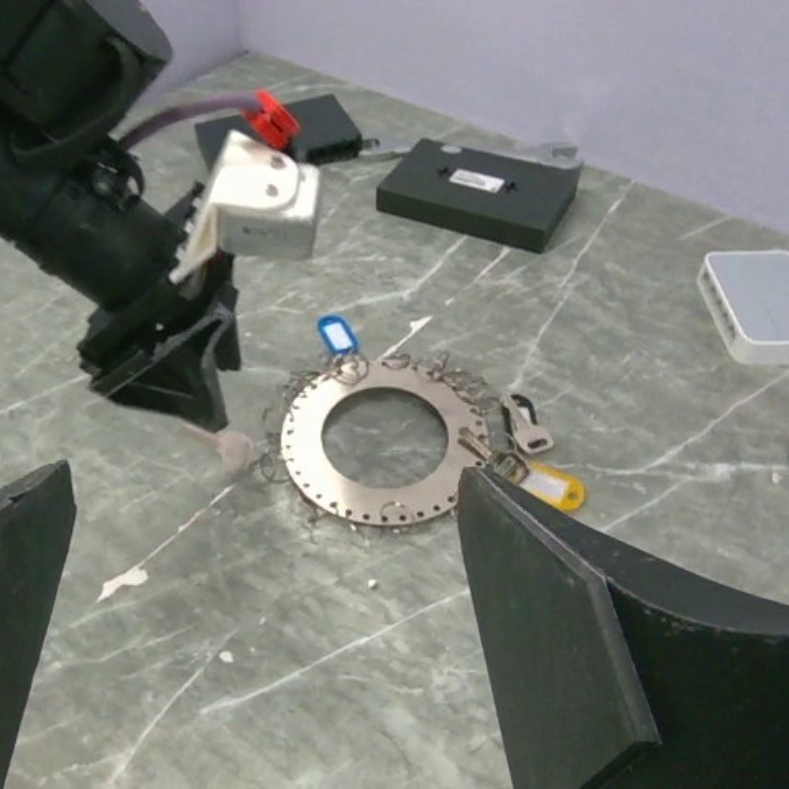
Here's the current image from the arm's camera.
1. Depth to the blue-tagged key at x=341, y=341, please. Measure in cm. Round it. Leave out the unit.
55
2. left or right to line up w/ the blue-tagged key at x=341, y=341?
right
